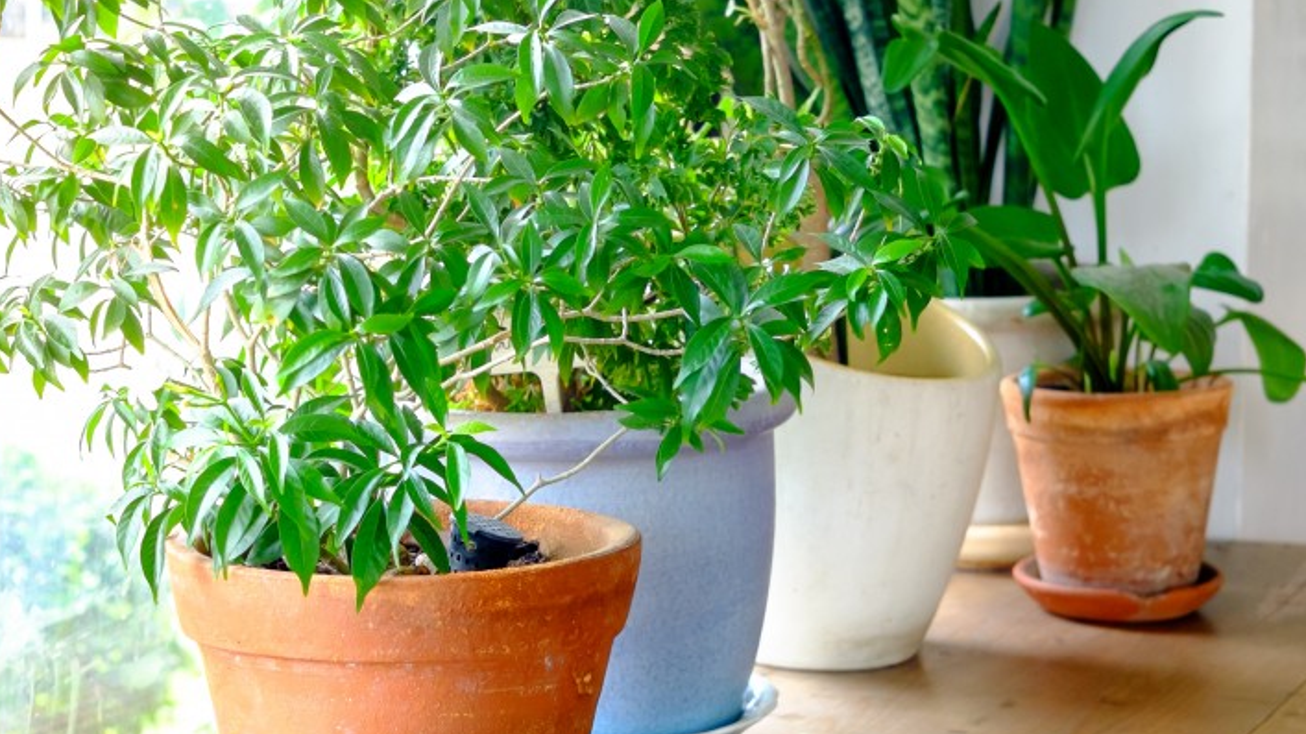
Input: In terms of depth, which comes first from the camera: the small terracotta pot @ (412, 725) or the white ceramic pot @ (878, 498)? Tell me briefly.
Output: The small terracotta pot, I think.
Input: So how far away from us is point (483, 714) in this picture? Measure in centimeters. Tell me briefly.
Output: Roughly 132 centimeters from the viewpoint.
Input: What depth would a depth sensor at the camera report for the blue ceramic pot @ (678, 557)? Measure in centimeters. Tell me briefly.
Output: Maybe 155 centimeters.
